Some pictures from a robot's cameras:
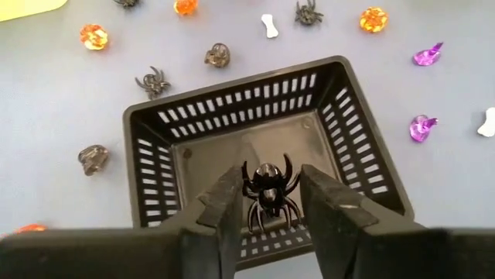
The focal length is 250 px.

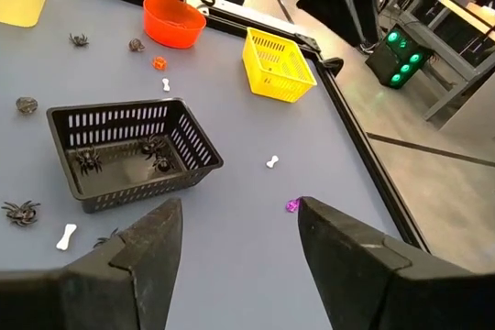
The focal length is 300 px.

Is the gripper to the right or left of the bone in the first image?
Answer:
Left
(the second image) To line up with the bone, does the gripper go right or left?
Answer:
Left
